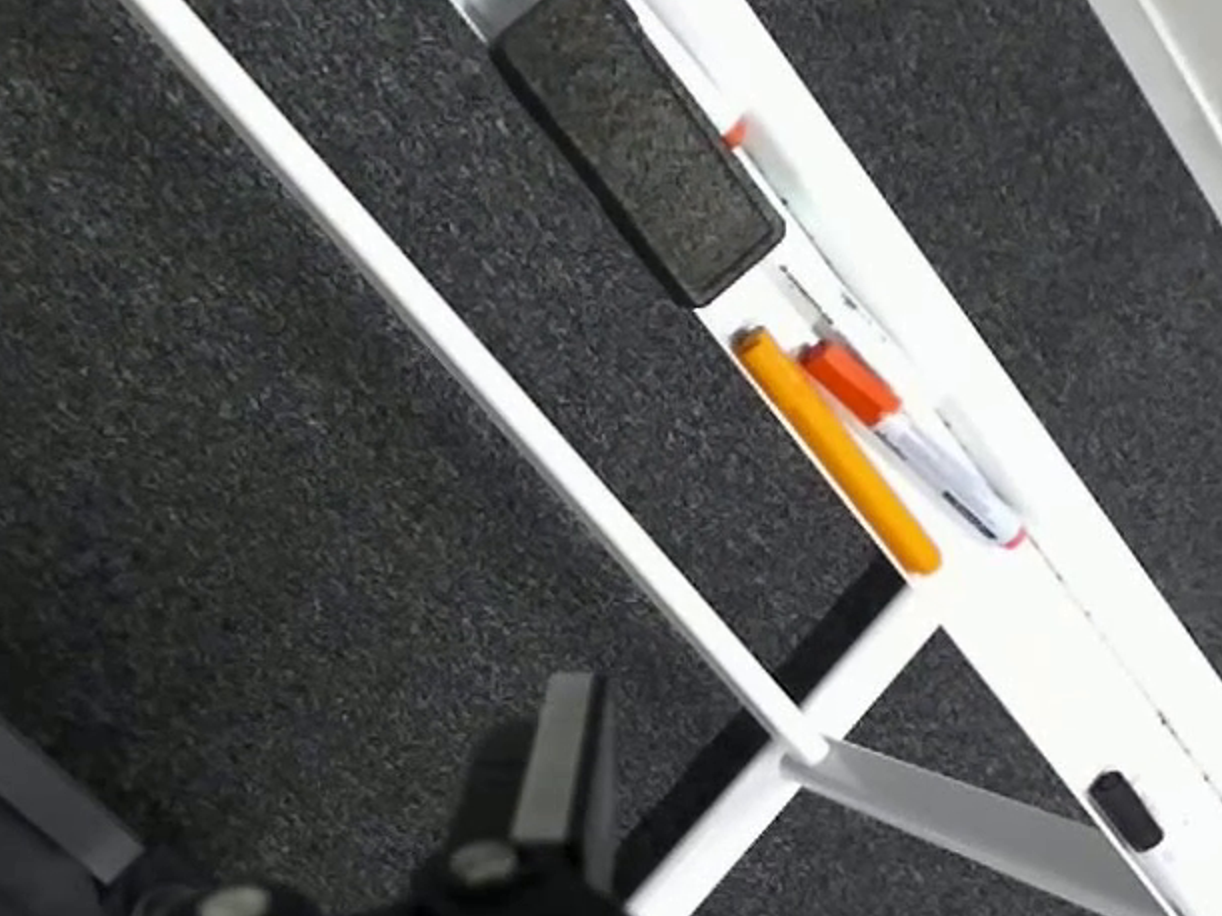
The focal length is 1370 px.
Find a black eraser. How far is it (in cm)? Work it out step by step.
Pixel: (575, 57)
Opposite edges: (538, 2), (735, 279)
Span in the image = √((735 - 538)² + (279 - 2)²) = 340 px
Real span ≈ 12.4 cm
Distance from the camera = focal length · real span / span in the image = 1370 · 12.4 / 340 = 50.0 cm
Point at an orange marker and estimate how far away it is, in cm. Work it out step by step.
Pixel: (771, 367)
Opposite edges: (743, 330), (931, 571)
Span in the image = √((931 - 743)² + (571 - 330)²) = 306 px
Real span ≈ 14.0 cm
Distance from the camera = focal length · real span / span in the image = 1370 · 14.0 / 306 = 62.7 cm
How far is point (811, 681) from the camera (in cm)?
150.3
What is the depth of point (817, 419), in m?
0.59
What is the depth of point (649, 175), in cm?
52.0
